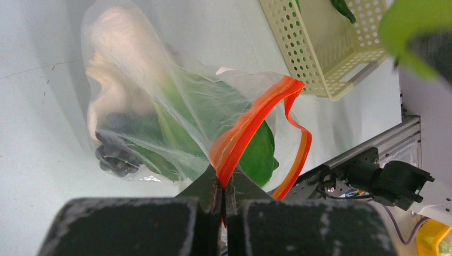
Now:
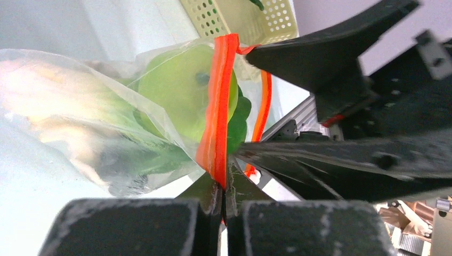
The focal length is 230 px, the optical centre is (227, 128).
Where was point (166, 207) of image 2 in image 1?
on the gripper
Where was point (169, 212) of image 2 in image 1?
on the gripper
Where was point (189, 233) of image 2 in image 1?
on the gripper
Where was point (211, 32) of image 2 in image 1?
[291, 44]
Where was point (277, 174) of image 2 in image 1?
moved
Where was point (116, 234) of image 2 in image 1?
on the gripper
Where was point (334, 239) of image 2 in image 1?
on the gripper
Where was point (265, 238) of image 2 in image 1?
on the gripper
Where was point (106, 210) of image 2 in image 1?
on the gripper
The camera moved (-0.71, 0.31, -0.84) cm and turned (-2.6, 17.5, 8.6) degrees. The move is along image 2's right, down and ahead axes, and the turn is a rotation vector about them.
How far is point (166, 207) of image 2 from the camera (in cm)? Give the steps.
Match in image 1: it moves with the camera, so can't triangulate
Estimated depth ≈ 3.3 cm
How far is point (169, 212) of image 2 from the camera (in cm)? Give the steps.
Match in image 1: it moves with the camera, so can't triangulate
Estimated depth ≈ 3.3 cm
